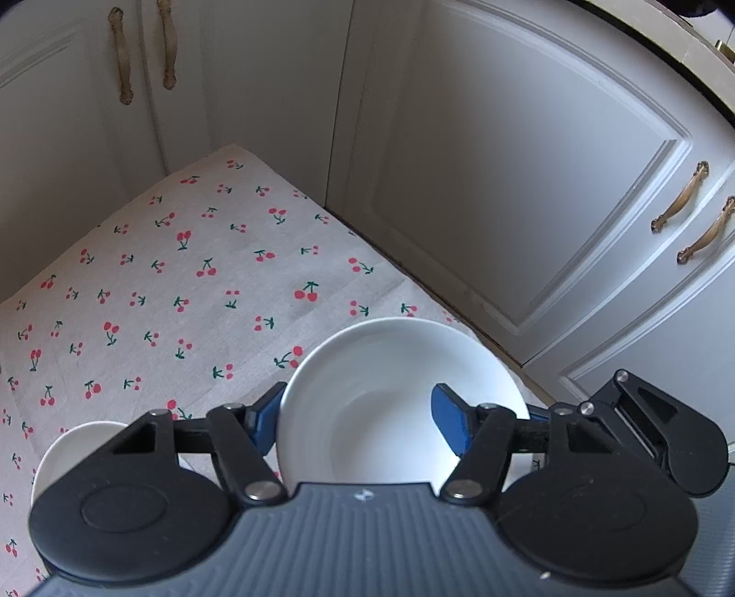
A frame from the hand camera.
For my depth test, please say which of pixel (469, 282) and pixel (251, 248) is the farther object.
Answer: Pixel (469, 282).
What's the depth of pixel (114, 453) in this frame? A rough figure will do. Don't use digits.
Answer: Sixty-seven millimetres.
Distance of pixel (591, 222) from the lens? A rough figure will do. Don't use digits.
Answer: Four hundred twenty-nine millimetres.
How far off is pixel (630, 346) from pixel (313, 326)? A rough figure will do. Don't use digits.
Answer: Five hundred eighty millimetres.
Tell me how far into the scene pixel (630, 346) sits, measured from the camera. A rough figure will do. Don't use digits.
Answer: Four hundred seventy-five millimetres.
Where along the depth axis is pixel (313, 326), counting from the camera? A rough figure will do. Don't use digits.
Answer: Two hundred six millimetres.
distance camera pixel (500, 210)
A rough figure will do. Don't use digits.
Answer: Five hundred forty-three millimetres.
What distance is there between pixel (114, 453) and pixel (500, 210)? A rough figure will do. Don't use digits.
Answer: Six hundred one millimetres.
